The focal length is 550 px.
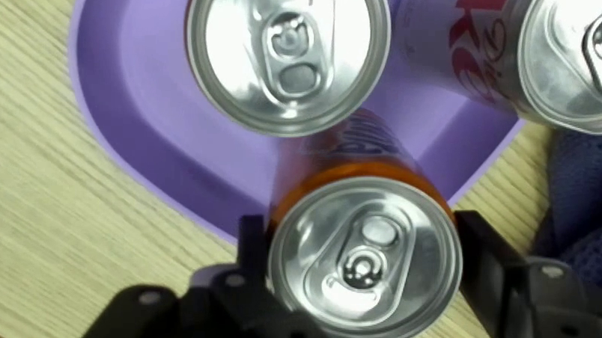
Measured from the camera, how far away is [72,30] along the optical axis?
0.705ft

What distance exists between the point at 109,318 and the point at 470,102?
0.690 ft

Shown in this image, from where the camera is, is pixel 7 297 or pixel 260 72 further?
pixel 7 297

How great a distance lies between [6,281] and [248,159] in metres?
0.141

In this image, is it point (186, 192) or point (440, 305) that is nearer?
point (440, 305)

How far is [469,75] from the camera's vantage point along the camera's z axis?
0.194 metres

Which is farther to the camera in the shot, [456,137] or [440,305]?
[456,137]

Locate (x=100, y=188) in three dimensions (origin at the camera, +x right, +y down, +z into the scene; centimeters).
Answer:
(-9.8, 0.9, 26.2)

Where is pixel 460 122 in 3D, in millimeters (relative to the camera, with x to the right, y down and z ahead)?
(75, -22, 270)

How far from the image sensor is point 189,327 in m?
0.114

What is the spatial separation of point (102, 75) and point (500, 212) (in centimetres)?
20.8

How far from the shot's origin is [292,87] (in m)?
0.148

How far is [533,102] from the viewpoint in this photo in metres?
0.164

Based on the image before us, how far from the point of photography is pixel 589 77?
162mm

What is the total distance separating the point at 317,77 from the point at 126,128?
12.4cm

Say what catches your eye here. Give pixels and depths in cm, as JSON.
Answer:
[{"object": "Dr Pepper lid", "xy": [292, 34], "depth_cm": 14.4}, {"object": "orange soda can", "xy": [374, 259], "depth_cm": 15.6}]

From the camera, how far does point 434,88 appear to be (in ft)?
0.871

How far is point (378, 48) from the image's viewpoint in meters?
0.149
